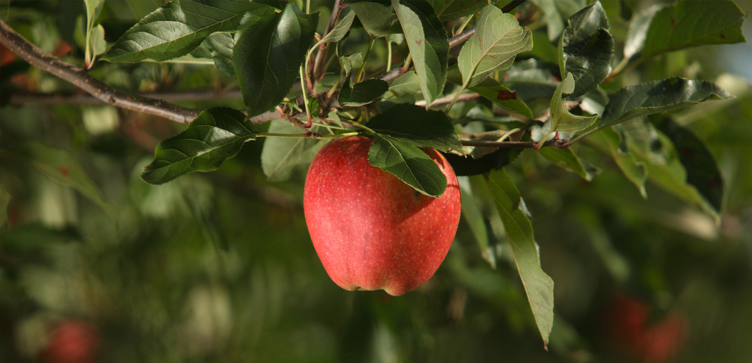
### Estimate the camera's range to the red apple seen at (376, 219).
9.2 in

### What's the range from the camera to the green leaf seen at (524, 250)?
9.6 in

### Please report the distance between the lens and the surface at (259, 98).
7.9 in

